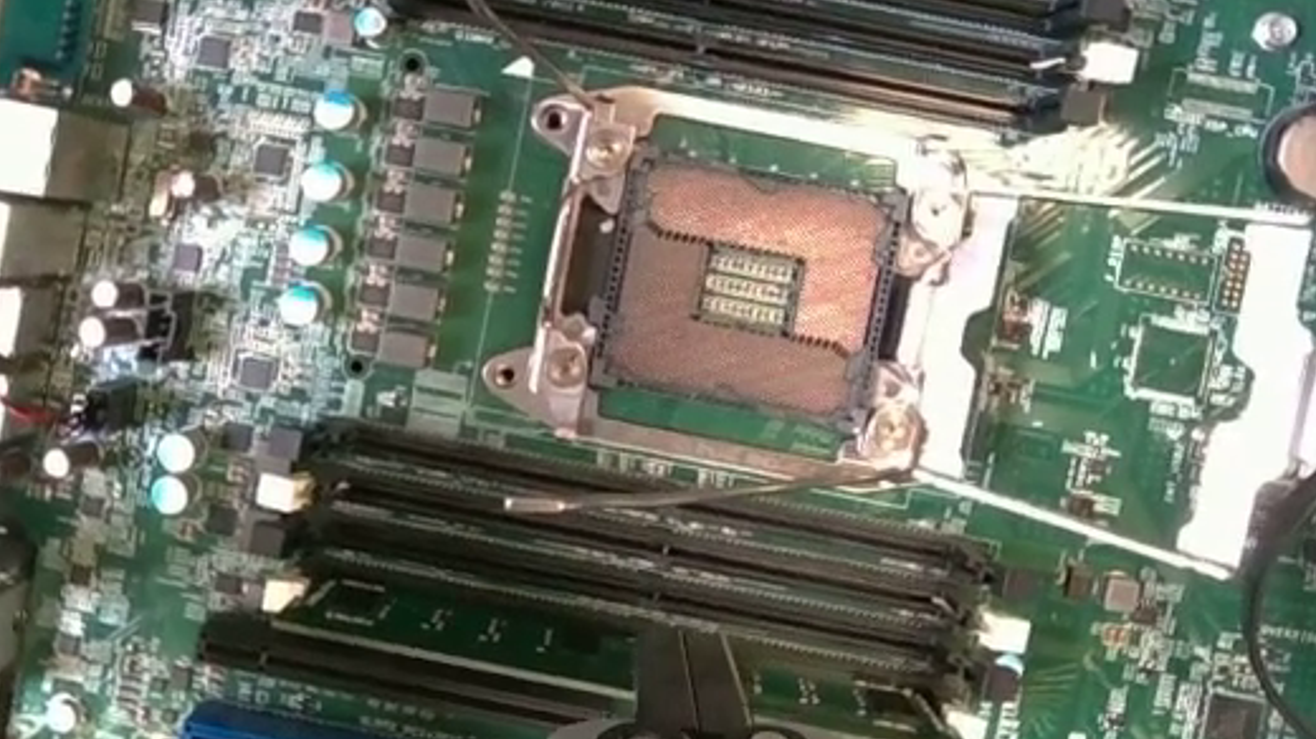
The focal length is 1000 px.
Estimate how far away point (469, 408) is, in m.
0.217
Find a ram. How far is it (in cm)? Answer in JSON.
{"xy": [639, 588], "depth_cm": 21.4}
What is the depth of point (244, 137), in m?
0.217
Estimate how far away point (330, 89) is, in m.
0.216
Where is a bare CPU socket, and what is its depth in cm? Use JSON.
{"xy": [740, 292], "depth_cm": 21.4}
